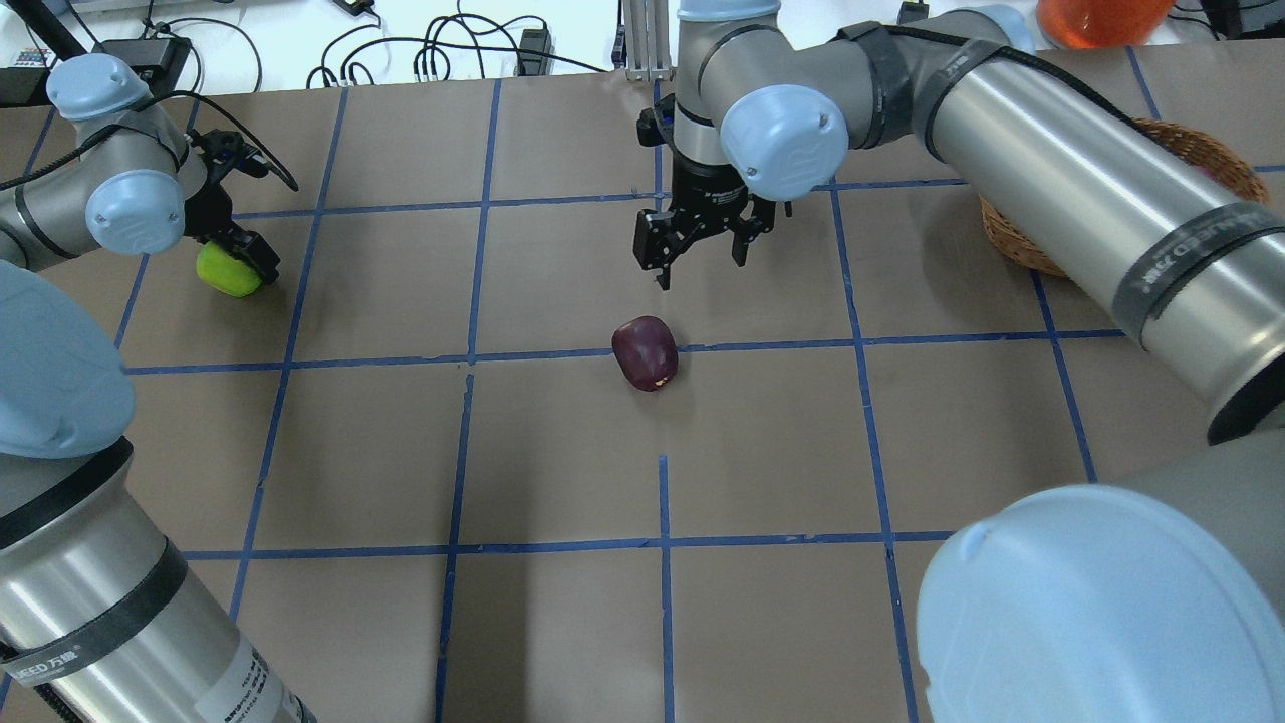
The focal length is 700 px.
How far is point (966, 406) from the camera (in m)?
0.833
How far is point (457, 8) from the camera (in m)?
1.268
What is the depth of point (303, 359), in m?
0.905
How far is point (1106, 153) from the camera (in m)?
0.361
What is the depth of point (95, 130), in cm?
64.8
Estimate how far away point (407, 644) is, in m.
0.756
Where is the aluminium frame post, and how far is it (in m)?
(646, 22), 0.975 m
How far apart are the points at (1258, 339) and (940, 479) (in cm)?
53.8
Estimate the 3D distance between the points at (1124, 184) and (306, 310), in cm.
91.0
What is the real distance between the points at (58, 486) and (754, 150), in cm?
42.7
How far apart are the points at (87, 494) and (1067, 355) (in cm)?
94.2
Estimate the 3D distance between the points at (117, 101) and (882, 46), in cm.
68.6
